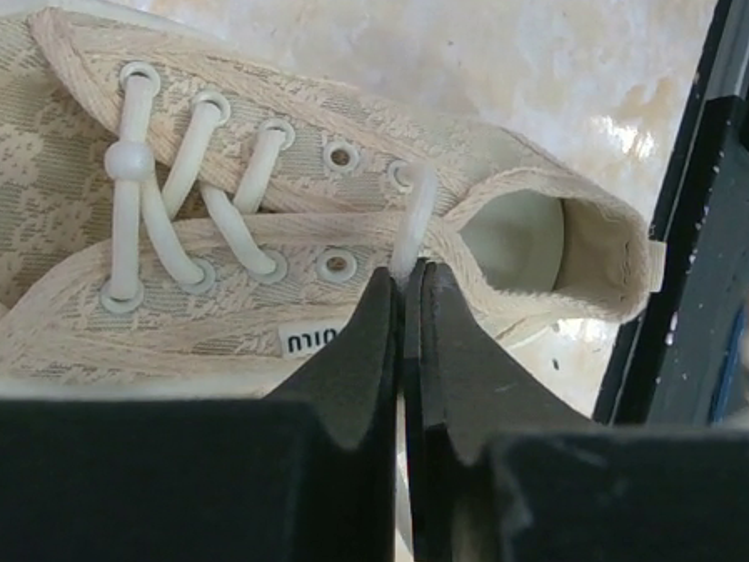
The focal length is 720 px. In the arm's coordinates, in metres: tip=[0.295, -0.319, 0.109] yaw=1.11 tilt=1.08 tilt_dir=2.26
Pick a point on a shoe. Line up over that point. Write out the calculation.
Shoe: at (12, 125)
Going straight down, the gripper lands at: (354, 276)
Gap right in the picture ≈ -0.068 m
Gap up in the picture ≈ 0.032 m
Picture right, in the arm's axes = (cos(yaw), sin(yaw)) = (cos(1.11), sin(1.11)) = (0.445, 0.896)
Picture up, in the arm's axes = (-sin(yaw), cos(yaw)) = (-0.896, 0.445)
Move = gap right × picture right + gap up × picture up = -0.068 × (0.445, 0.896) + 0.032 × (-0.896, 0.445) = (-0.059, -0.047) m
Goal = tip + move = (0.295, -0.319) + (-0.059, -0.047) = (0.236, -0.366) m
Length of the move = √((-0.059)² + (-0.047)²) = 0.075 m
Already lined up (within 0.02 m)? 0.075 ≥ 0.02, so no
